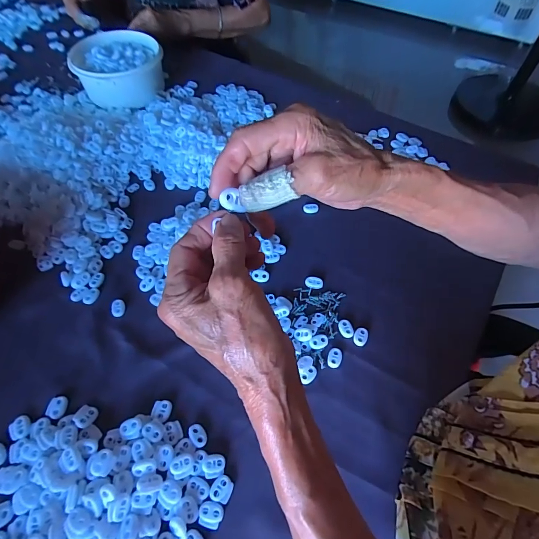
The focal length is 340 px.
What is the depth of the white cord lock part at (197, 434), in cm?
34.3
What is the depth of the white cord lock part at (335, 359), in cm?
39.1
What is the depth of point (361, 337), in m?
0.40
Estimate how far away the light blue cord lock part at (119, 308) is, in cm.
42.5
